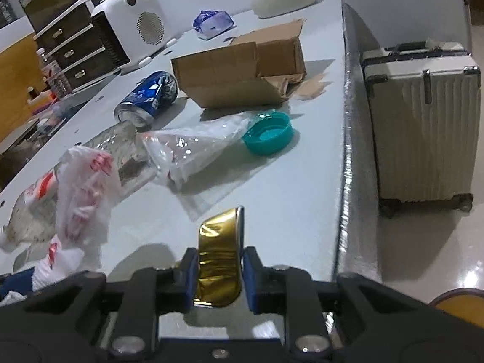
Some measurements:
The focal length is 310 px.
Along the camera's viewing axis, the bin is 18.7 in out.
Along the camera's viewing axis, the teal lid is 11.4 in out.
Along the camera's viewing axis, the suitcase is 28.6 in out.
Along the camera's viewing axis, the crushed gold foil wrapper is 5.4 in out.
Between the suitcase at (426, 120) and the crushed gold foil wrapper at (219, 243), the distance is 32.9 in.
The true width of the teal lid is 1.5 in.
